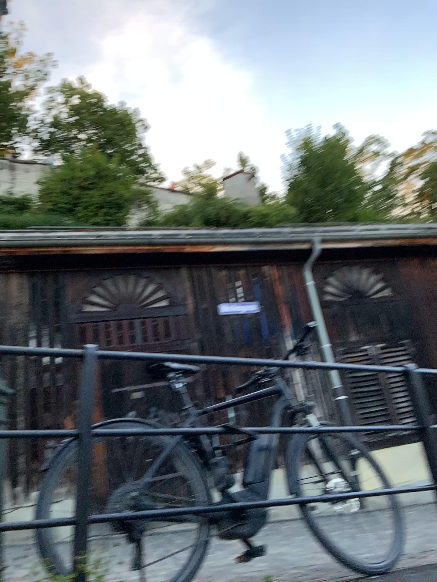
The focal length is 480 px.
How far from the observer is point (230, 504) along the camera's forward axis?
2.08m

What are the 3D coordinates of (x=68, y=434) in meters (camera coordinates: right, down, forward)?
(-0.55, 0.56, 1.80)

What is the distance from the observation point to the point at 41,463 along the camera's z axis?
176cm

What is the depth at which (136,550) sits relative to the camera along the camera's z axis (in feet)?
5.89

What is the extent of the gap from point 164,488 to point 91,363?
23.8 inches

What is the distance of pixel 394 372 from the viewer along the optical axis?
2.81 meters

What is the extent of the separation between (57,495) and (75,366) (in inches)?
18.6

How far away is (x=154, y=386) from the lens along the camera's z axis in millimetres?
2434

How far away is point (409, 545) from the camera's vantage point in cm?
247

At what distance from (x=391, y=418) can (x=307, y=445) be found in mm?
616

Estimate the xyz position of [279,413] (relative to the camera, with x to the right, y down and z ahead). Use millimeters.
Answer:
(325, 672, 2525)

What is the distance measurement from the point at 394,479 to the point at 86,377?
1.74 meters

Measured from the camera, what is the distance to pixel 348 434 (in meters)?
2.38

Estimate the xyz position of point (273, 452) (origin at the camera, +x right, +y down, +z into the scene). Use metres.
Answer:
(0.26, 0.80, 2.30)

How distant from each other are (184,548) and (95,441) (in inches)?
22.3

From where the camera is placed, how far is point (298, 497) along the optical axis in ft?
7.35

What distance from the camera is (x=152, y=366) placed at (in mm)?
2416
